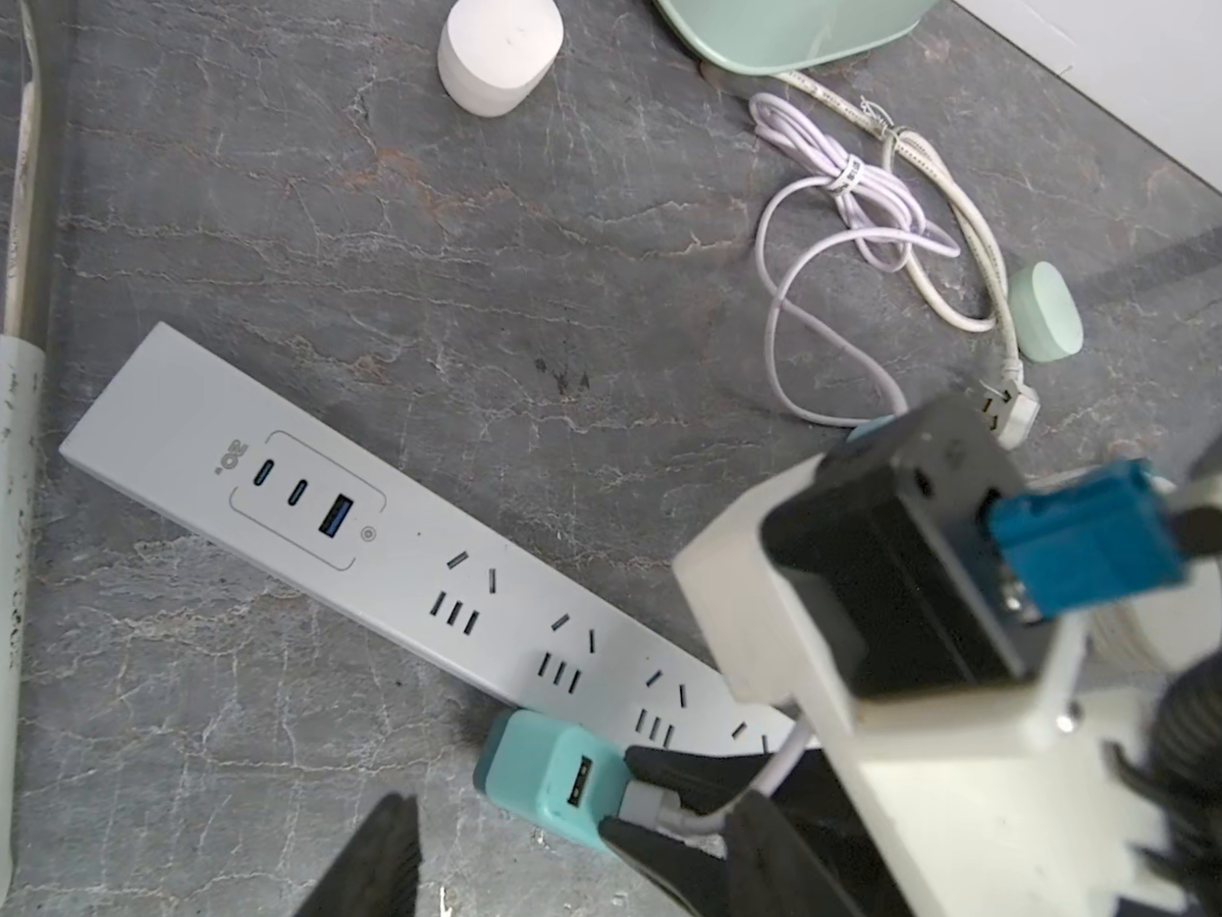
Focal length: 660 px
Next, the distance between the teal charger block at [552, 772] and the white power strip at [185, 433]. Use millimeters.
Answer:
142 millimetres
Compute the real length of the teal charger block at [552, 772]. Use millimeters.
Answer:
47 millimetres
